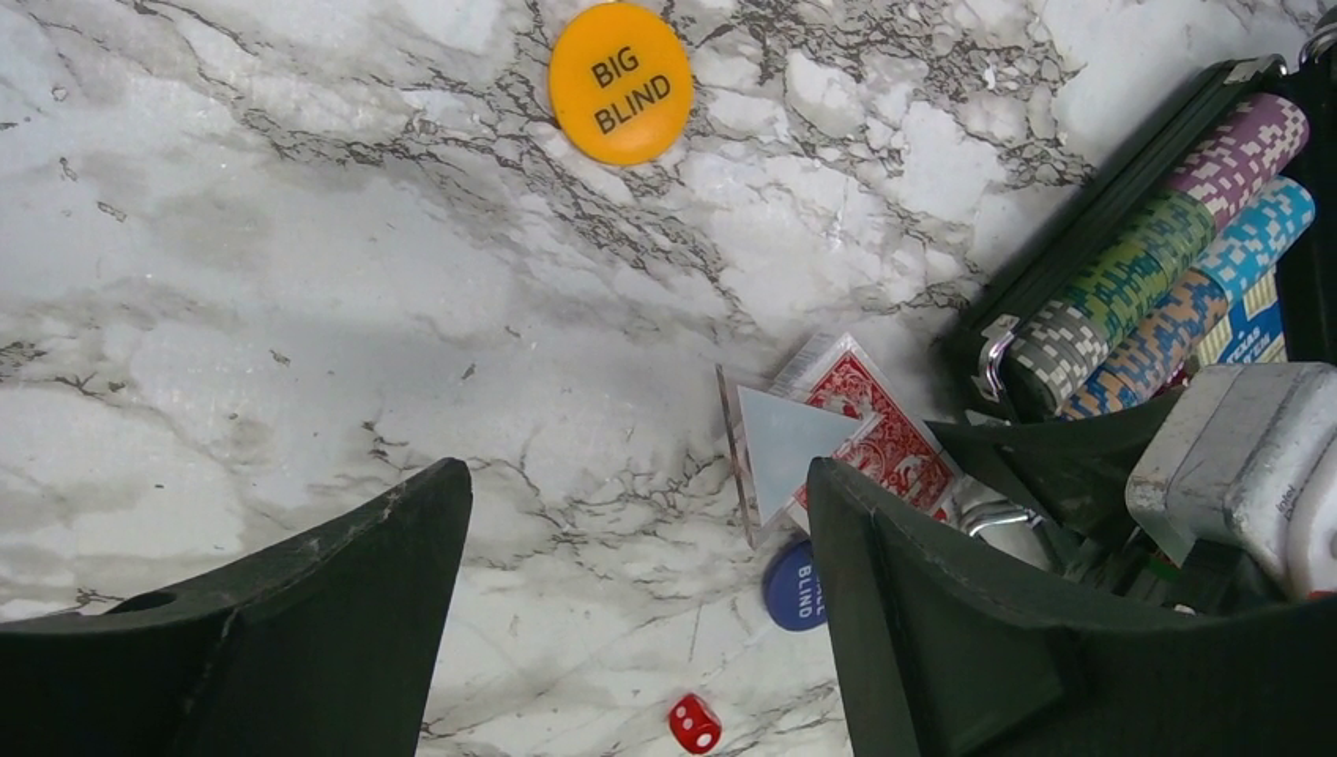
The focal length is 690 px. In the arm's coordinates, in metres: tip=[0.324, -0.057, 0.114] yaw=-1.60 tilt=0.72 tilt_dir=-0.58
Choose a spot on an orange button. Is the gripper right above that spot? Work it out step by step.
Orange button: pixel (620, 82)
Going straight down, the gripper lands at: (528, 369)
Offset right in the image ≈ 0.032 m
Offset up in the image ≈ 0.093 m
Image right, in the arm's axes = (cos(yaw), sin(yaw)) = (cos(-1.60), sin(-1.60)) = (-0.029, -1.000)
Image up, in the arm's axes = (-sin(yaw), cos(yaw)) = (1.000, -0.029)
Move = offset right × image right + offset up × image up = 0.032 × (-0.029, -1.000) + 0.093 × (1.000, -0.029) = (0.092, -0.035) m
New position = tip + move = (0.324, -0.057) + (0.092, -0.035) = (0.416, -0.092) m
Distance to move = √(0.092² + (-0.035)²) = 0.098 m
Lined up (within 0.02 m)? 0.098 ≥ 0.02, so no
